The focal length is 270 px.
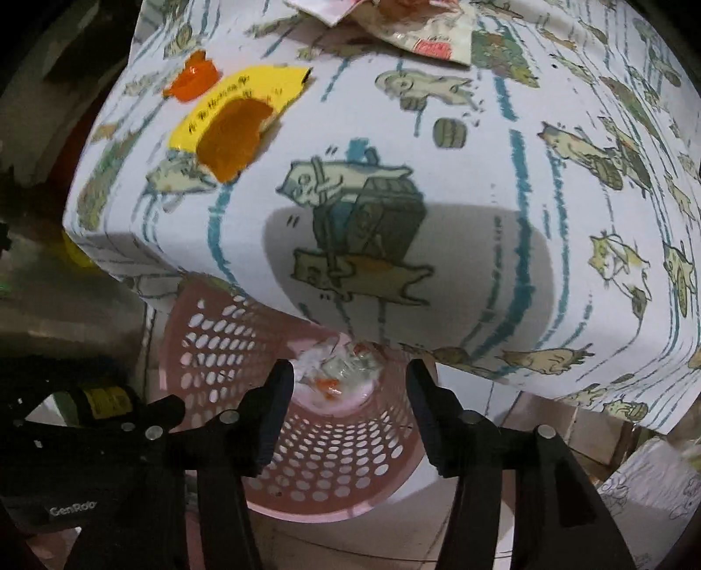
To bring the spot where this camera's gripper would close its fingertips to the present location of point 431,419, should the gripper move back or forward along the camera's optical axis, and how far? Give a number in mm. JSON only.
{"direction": "back", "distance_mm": 47}

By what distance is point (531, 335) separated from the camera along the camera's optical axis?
0.075 metres

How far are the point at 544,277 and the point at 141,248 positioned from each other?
6.69 inches

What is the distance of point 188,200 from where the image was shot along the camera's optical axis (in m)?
0.089

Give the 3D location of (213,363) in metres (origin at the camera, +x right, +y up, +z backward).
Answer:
(-0.155, -0.077, -0.269)

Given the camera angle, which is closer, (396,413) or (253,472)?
(253,472)

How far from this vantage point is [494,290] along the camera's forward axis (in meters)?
0.072

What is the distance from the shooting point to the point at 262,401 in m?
0.087

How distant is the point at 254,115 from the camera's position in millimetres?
87

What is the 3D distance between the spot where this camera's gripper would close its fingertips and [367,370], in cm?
25.1

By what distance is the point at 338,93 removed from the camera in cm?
9.1

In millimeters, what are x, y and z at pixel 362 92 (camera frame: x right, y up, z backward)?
(5, 85, -90)

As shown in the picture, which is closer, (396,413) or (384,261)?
(384,261)

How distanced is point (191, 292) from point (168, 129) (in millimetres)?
148

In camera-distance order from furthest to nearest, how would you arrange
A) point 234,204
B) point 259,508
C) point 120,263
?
point 120,263 → point 259,508 → point 234,204

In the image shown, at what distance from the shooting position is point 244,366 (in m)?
0.329

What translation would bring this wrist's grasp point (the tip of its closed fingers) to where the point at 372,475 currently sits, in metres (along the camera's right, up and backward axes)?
(0.018, -0.120, -0.065)

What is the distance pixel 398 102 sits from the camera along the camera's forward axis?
86 mm

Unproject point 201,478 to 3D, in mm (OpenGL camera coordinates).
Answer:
(-38, -47, -49)

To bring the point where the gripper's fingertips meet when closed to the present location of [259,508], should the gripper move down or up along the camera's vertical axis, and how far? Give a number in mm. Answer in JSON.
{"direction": "down", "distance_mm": 148}

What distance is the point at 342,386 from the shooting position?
374 millimetres

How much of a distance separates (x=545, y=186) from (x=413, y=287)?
0.212ft

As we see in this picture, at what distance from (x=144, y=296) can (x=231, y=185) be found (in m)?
0.260

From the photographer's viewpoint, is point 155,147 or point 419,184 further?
point 155,147

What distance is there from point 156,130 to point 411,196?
6.01 inches

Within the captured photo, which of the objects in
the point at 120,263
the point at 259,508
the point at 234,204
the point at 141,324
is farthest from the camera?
the point at 141,324

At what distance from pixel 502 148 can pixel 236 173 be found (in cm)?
10.0
